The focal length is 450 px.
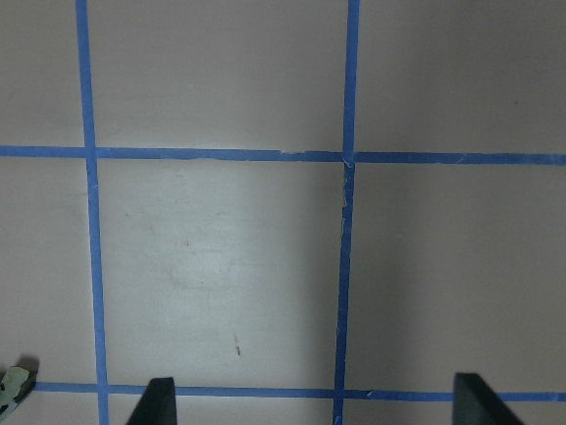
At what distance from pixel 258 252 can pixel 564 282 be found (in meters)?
0.297

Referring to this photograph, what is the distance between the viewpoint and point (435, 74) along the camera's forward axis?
41.1 cm

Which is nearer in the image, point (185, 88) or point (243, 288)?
point (185, 88)

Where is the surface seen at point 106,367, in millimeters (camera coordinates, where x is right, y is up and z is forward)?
(-179, -157, 455)

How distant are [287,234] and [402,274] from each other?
0.387ft

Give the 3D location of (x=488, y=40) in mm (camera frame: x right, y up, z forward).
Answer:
(181, 152, 407)

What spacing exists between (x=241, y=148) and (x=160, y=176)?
0.265 ft

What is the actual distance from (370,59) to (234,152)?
147mm

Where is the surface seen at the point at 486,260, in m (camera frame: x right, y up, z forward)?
(0.195, -0.046, 0.439)

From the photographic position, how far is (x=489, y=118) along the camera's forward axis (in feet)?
1.369

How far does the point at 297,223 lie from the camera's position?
0.433 meters

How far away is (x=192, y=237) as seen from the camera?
0.434 m

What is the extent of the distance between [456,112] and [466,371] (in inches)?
10.04

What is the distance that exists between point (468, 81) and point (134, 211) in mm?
328

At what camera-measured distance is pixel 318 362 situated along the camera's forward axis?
45.5 cm

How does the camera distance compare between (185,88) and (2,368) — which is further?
(2,368)

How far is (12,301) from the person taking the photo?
44.4cm

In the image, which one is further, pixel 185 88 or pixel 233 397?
pixel 233 397

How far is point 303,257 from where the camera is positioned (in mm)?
438

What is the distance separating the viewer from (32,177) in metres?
0.425

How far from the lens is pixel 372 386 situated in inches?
18.07
